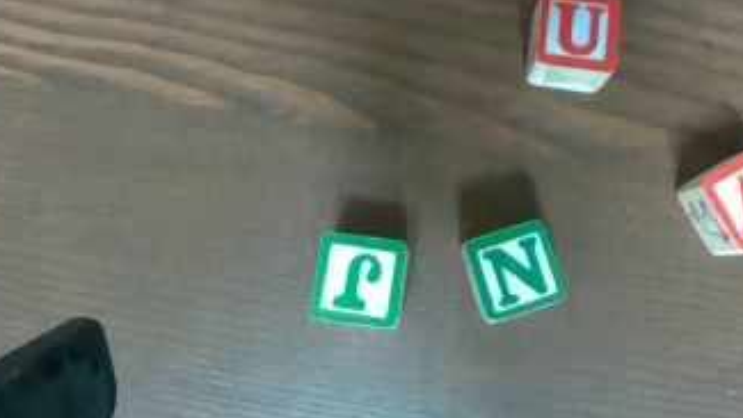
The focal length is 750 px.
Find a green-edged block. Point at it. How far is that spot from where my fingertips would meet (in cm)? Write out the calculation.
Where the fingertips would meet: at (440, 364), depth ≈ 9.5 cm
Green-edged block: at (513, 263), depth ≈ 25.7 cm
Ahead = object depth - fingertip depth = 25.7 - 9.5 = 16.2 cm
Right of the fingertips ≈ 2.3 cm
Down from the fingertips ≈ 2.2 cm
Total distance = √(ahead² + right² + down²) = √(16.2² + 2.3² + 2.2²) = 16.5 cm
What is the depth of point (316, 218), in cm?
29.0
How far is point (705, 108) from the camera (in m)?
0.304
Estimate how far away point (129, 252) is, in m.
0.286
